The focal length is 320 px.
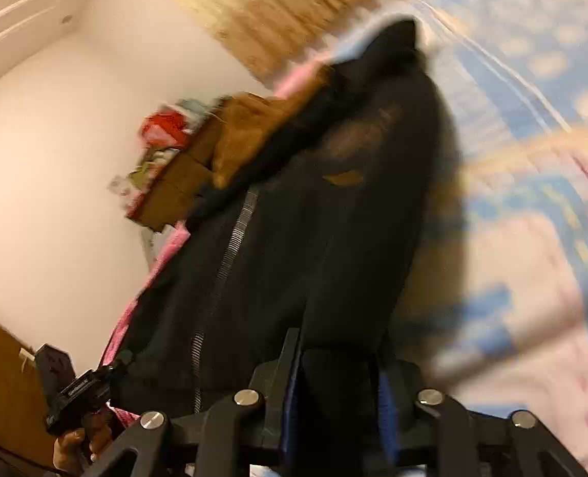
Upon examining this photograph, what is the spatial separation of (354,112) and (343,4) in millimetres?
1950

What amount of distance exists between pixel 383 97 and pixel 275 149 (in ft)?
0.534

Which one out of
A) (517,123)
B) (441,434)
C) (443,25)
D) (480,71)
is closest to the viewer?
(441,434)

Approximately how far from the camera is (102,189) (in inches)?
76.83

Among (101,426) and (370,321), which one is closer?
(370,321)

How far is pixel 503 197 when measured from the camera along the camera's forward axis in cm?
12.2

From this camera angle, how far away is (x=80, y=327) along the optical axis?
155.1cm

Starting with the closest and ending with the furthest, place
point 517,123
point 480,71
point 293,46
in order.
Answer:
point 517,123, point 480,71, point 293,46

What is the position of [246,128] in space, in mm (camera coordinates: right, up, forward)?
(-74, 163, 447)

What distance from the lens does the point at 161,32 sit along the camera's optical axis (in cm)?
204.8

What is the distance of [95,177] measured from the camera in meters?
1.930

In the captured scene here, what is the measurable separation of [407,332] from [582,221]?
8.8 cm

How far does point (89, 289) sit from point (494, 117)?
83.17 inches

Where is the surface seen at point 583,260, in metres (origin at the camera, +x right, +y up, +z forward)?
(0.098, -0.006, 0.074)

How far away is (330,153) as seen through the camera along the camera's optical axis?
29.1 centimetres

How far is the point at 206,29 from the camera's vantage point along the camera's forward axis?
197.4 cm

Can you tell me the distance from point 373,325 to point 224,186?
40.7 cm

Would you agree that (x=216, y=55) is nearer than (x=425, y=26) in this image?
No

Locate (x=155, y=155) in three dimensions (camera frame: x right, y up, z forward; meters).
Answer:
(-0.981, 0.584, 2.026)

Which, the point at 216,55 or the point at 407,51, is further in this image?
the point at 216,55

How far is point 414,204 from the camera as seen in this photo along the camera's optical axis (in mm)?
138

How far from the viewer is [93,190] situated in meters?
1.898
